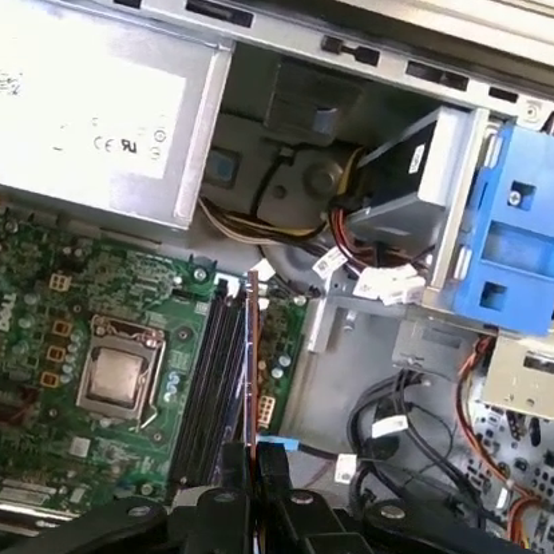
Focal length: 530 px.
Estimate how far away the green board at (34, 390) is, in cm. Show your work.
Real size: about 17.4 cm
Endpoints: (8, 501), (73, 234)
Size in the image = sqrt((73 - 8)^2 + (501 - 234)^2) = 275 px
Distance from the camera = focal length * real size / size in the image = 530 * 17.4 / 275 = 33.5 cm
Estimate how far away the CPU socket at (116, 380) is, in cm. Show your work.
Real size: about 6.7 cm
Endpoints: (109, 416), (130, 322)
Size in the image = sqrt((130 - 109)^2 + (416 - 322)^2) = 96 px
Distance from the camera = focal length * real size / size in the image = 530 * 6.7 / 96 = 37.0 cm
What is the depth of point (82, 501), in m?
0.321
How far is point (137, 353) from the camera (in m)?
0.366
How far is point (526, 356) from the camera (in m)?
0.233
